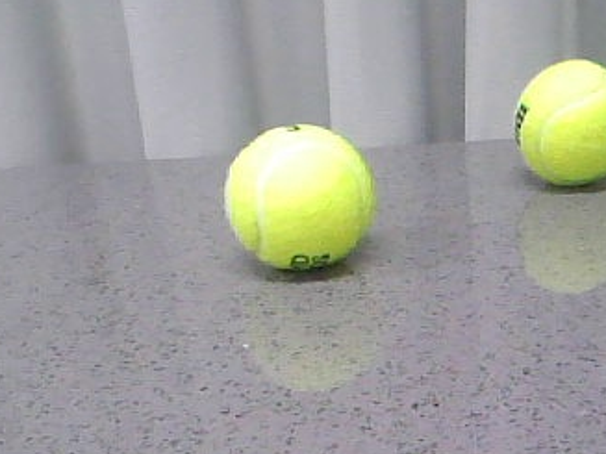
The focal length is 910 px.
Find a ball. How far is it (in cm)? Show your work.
Position in the image: (299, 193)
Edge pixels: (225, 197), (375, 197)
Size in pixels = 375 − 225 = 150 px
Actual size ≈ 7.2 cm
Distance from the camera = focal length × actual size ÷ size in pixels = 910 × 7.2 ÷ 150 = 43.7 cm
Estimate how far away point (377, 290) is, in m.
0.421
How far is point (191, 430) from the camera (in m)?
0.314
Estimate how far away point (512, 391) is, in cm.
32.4
